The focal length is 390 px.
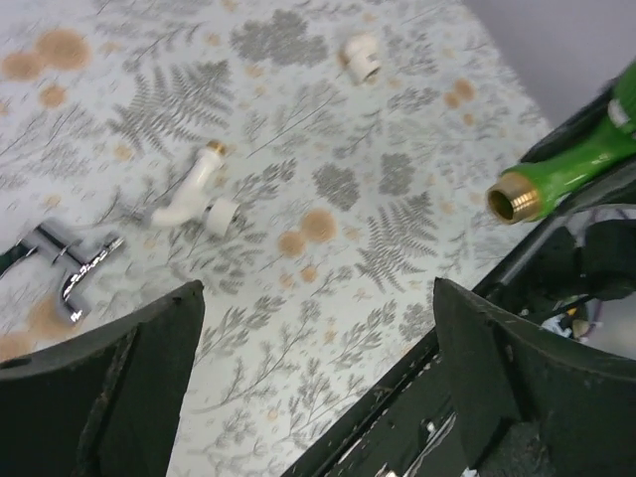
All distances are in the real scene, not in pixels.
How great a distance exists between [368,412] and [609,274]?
0.318 meters

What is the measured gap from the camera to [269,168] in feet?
1.445

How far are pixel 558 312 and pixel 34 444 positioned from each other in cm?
61.1

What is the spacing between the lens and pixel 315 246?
43.7cm

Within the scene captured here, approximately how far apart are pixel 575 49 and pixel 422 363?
58.4 centimetres

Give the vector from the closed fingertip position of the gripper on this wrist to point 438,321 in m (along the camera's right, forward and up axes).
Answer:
(0.044, -0.008, -0.010)

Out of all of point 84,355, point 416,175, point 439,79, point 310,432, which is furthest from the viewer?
point 439,79

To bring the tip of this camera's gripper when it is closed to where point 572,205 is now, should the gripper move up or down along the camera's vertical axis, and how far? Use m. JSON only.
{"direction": "up", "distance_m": 0.036}

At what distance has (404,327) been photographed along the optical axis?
0.455 metres

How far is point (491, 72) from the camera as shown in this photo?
65.2 centimetres

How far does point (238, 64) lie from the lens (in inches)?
18.13

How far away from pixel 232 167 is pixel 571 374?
39.7 centimetres

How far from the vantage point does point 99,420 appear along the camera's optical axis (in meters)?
0.079

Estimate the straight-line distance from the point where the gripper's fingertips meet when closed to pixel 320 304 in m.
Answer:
0.276

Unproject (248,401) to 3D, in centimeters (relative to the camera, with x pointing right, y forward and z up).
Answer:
(-7.1, 36.7, -15.4)

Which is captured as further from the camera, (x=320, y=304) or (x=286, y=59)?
(x=286, y=59)

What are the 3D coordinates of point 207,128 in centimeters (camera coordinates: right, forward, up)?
(-12.7, 42.4, 12.1)

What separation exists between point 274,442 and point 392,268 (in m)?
0.228

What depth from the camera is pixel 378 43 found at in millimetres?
563

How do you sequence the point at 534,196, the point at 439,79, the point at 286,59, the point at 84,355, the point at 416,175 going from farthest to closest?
1. the point at 439,79
2. the point at 416,175
3. the point at 286,59
4. the point at 534,196
5. the point at 84,355

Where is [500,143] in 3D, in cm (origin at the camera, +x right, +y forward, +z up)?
(27.8, 61.0, 15.1)

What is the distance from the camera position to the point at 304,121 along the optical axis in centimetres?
47.6

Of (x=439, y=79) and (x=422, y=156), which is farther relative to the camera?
(x=439, y=79)

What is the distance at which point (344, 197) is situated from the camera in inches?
18.49

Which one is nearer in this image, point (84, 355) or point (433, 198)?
point (84, 355)

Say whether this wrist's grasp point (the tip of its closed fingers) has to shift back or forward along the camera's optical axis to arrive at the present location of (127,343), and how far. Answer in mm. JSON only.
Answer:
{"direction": "back", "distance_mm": 59}
